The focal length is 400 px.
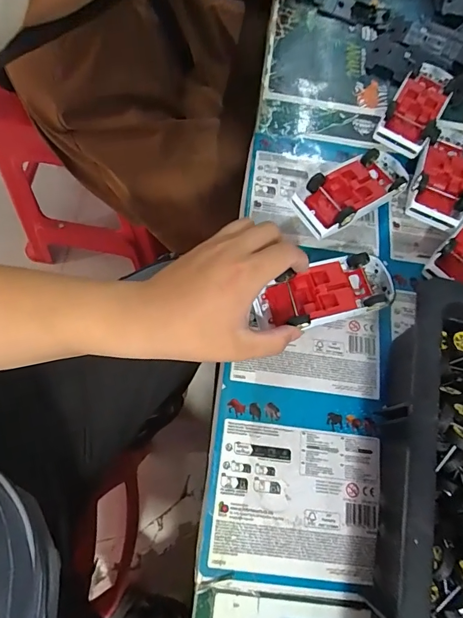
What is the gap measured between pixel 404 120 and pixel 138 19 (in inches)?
16.36

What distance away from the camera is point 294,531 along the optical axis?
0.317 meters

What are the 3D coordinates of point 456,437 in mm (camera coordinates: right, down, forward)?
(149, 85, 268)

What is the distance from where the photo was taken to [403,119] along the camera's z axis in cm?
43.5

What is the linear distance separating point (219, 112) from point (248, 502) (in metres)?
0.705

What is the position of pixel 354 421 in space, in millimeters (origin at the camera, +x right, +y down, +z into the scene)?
(107, 97, 349)

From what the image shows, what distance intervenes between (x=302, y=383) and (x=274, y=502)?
0.329 ft

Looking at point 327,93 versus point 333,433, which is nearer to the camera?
point 333,433

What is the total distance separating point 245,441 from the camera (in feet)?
1.104

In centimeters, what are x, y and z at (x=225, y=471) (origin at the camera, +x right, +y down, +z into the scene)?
(-0.5, 13.2, 32.8)

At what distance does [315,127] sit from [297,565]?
1.424ft

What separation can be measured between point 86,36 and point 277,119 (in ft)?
1.039

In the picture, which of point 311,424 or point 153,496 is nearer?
point 311,424

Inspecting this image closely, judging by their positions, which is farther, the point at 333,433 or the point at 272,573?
the point at 333,433

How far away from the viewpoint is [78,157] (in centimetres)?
66.9

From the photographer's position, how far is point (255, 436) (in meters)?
0.338

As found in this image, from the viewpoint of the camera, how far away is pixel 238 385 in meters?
0.353

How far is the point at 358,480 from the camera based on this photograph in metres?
0.333

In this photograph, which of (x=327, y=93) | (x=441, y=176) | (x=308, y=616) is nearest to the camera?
(x=308, y=616)

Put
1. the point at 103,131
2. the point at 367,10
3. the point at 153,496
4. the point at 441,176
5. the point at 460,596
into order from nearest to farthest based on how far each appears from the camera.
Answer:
the point at 460,596
the point at 441,176
the point at 367,10
the point at 103,131
the point at 153,496

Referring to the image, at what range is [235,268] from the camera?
291 millimetres

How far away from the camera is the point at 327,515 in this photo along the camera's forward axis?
12.71 inches

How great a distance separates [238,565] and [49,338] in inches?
8.72
